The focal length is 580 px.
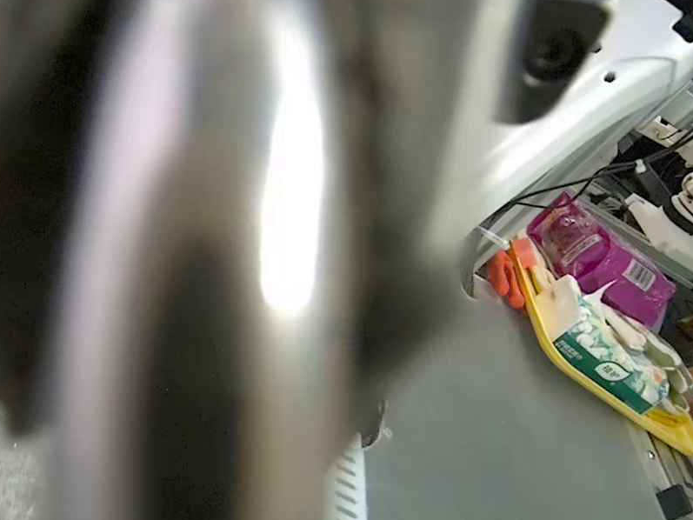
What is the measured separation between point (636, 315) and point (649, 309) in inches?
1.10

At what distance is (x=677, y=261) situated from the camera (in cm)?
123.3

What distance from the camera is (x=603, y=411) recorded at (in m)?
0.778

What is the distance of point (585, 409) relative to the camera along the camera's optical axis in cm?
75.8

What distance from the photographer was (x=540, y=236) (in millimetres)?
921

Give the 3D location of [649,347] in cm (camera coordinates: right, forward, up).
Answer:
(32.8, 79.4, -9.5)

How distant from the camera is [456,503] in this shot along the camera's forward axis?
1.727 feet

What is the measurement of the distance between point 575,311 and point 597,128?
40.4 cm

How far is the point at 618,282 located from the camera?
2.774ft

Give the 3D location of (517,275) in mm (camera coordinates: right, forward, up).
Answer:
(200, 827, -19)

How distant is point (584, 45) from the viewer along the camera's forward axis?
0.332ft

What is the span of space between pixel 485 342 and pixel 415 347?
0.676 metres

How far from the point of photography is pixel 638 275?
88.0cm

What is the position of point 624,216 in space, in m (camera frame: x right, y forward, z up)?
(0.494, 1.294, 0.074)

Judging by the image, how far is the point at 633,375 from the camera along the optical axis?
76.3 cm
